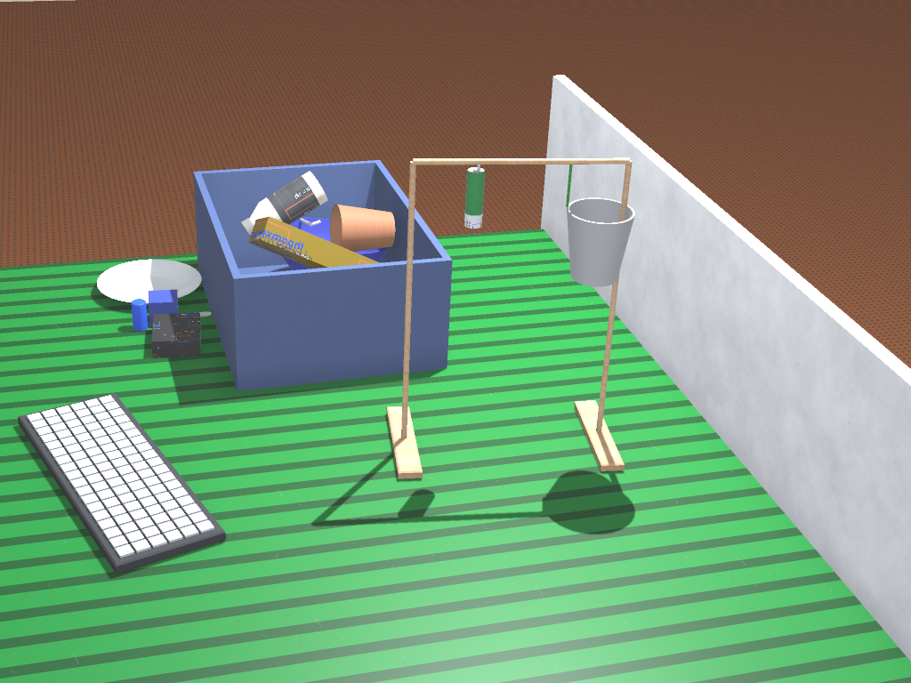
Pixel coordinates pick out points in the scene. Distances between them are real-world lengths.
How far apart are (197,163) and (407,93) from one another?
3.503 feet

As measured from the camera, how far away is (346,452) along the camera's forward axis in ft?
5.61

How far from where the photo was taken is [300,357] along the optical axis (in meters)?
1.84

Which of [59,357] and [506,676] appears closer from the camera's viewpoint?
[506,676]

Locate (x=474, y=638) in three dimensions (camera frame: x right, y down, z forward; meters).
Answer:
(0.020, 0.311, 1.404)

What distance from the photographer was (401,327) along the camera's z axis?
73.39 inches

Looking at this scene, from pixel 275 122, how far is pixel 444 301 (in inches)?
120.12

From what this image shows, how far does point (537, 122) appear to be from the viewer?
4897mm

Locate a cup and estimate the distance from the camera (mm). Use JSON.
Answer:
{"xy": [597, 240], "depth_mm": 1572}

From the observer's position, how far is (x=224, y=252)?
182.7cm

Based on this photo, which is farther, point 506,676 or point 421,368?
point 421,368

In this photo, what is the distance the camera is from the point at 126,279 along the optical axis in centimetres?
211.3

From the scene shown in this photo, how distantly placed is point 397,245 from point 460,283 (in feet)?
0.48

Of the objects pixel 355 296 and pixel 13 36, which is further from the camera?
pixel 13 36

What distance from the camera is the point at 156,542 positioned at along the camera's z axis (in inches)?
58.89

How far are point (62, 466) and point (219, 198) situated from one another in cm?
62.6

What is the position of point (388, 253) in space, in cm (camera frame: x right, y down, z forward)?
(-10.7, -14.0, 213.9)

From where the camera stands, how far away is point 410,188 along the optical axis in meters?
1.56
